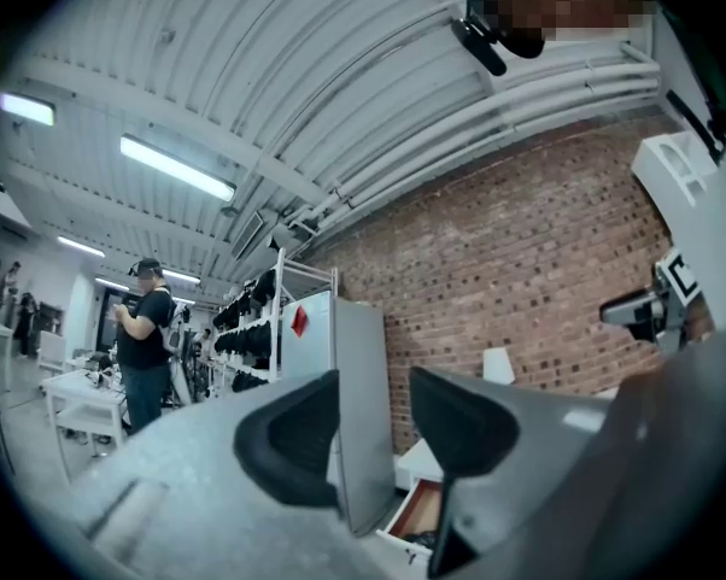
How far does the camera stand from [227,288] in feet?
13.011

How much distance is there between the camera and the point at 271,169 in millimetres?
1356

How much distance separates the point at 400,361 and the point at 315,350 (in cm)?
63.6

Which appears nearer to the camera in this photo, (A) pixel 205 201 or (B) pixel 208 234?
(A) pixel 205 201

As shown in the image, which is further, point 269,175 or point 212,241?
point 212,241

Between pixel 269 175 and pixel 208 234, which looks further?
pixel 208 234

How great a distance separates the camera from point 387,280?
4.787 feet

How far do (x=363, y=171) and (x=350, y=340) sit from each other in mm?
1241

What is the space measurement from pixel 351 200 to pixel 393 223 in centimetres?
44.1

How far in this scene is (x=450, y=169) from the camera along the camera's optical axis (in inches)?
49.34

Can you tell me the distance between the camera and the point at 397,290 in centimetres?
138.4

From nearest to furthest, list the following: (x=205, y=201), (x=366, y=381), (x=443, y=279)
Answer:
(x=366, y=381)
(x=443, y=279)
(x=205, y=201)

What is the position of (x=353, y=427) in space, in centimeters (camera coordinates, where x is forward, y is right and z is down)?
(86.3, -5.1, 74.6)

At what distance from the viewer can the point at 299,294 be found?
2035 millimetres

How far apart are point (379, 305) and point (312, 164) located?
1.480m

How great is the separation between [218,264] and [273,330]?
314.5 centimetres

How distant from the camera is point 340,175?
64.66 inches

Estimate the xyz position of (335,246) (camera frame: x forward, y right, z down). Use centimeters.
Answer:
(199.9, -30.6, -48.9)

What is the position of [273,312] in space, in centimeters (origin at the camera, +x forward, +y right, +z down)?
(122.2, -63.9, 16.8)

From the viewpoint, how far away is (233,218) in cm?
207.1

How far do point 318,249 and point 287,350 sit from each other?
56.63 inches

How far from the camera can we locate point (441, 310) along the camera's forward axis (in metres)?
1.134

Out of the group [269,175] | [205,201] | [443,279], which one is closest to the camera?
[443,279]
